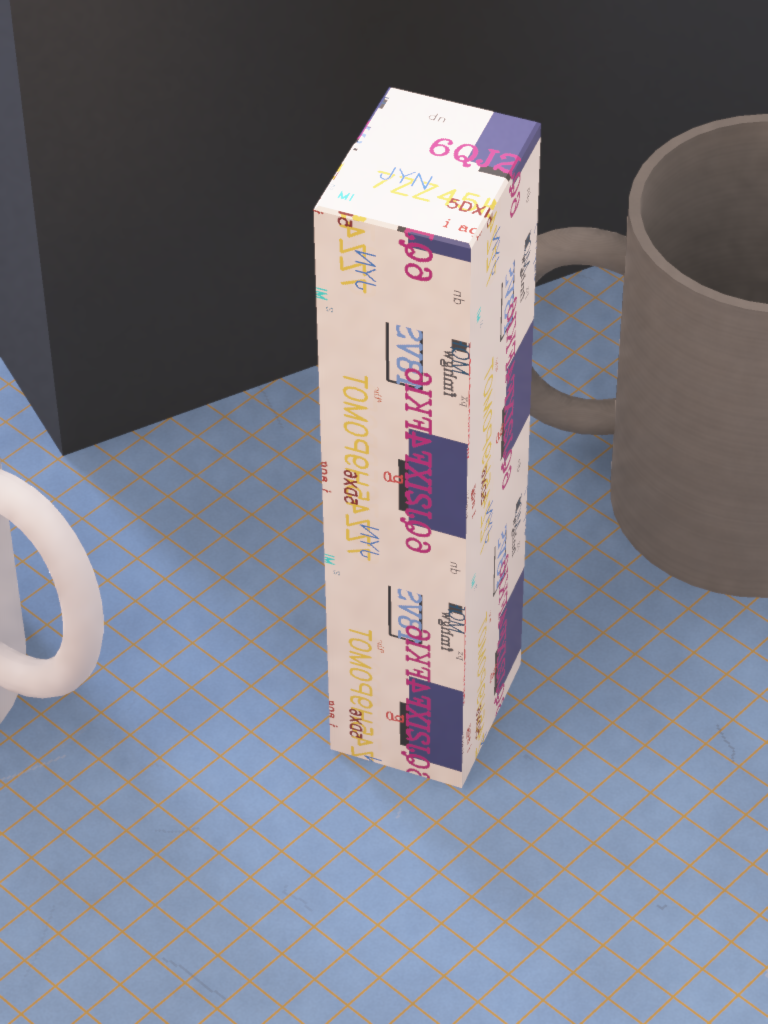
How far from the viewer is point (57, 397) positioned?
85.9cm

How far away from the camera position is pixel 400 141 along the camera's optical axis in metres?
0.68

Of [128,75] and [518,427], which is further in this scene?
[128,75]

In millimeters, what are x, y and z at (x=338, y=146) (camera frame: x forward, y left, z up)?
(847, 13, 101)

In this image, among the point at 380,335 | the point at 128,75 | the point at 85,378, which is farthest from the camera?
the point at 85,378

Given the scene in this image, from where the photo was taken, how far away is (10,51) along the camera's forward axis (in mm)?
776

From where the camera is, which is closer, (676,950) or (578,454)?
(676,950)

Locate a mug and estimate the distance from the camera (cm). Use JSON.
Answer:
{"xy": [686, 357], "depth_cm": 78.4}

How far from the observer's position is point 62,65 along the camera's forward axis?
30.79 inches

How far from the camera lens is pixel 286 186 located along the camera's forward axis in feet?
2.78

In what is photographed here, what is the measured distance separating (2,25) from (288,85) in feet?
0.28

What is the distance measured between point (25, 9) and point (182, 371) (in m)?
0.14

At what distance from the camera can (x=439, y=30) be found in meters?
0.84

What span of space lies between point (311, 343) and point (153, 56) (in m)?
0.13

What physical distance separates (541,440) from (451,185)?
21.6 centimetres

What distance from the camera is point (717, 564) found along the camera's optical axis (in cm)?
82.9

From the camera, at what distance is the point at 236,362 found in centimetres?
88.4

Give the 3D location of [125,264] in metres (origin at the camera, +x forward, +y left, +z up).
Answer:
(0.838, 0.071, 0.068)
